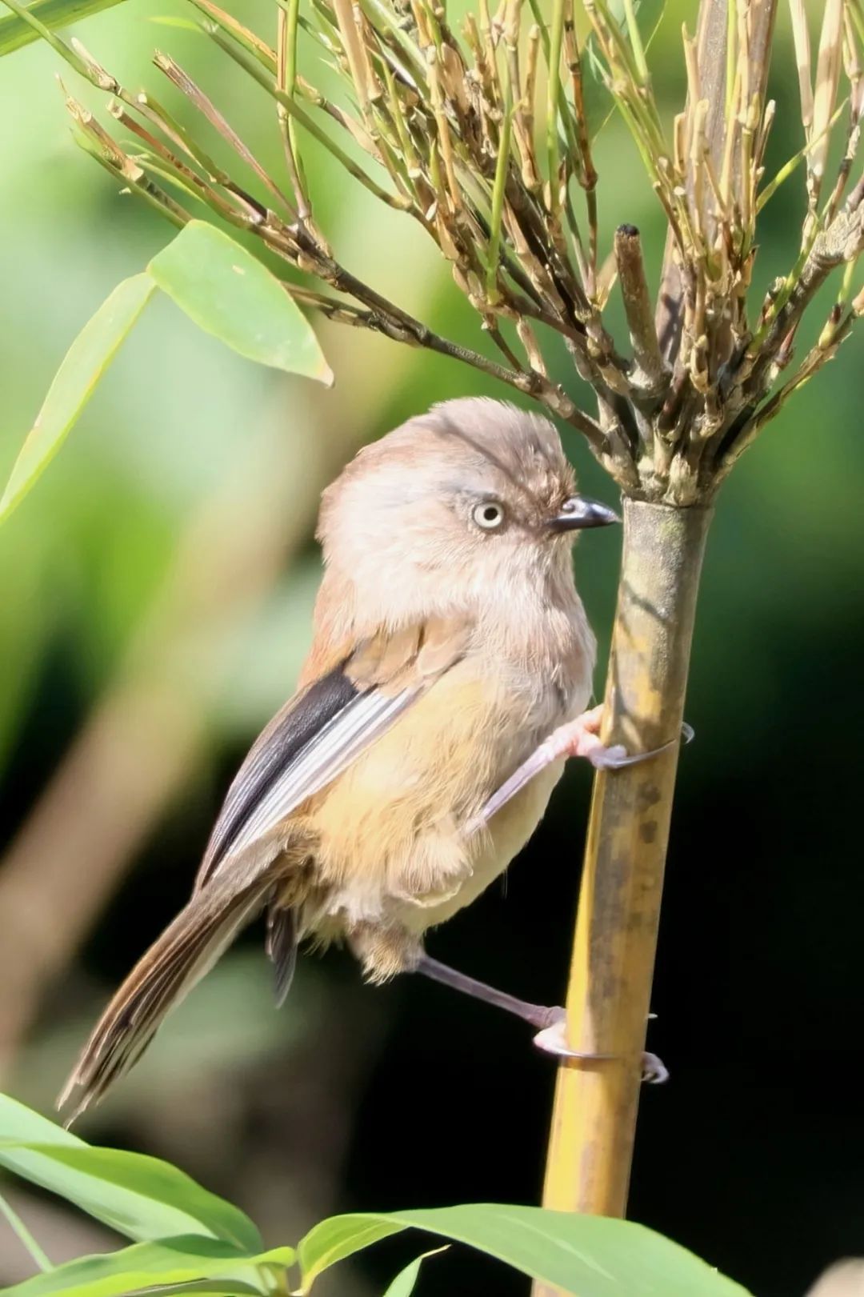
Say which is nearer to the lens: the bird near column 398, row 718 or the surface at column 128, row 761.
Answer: bird near column 398, row 718
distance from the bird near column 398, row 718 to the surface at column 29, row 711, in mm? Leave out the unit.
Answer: 84
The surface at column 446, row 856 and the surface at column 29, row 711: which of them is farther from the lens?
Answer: surface at column 29, row 711
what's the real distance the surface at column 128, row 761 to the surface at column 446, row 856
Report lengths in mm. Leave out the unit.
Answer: 78
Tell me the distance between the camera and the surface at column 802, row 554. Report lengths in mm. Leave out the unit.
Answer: 336
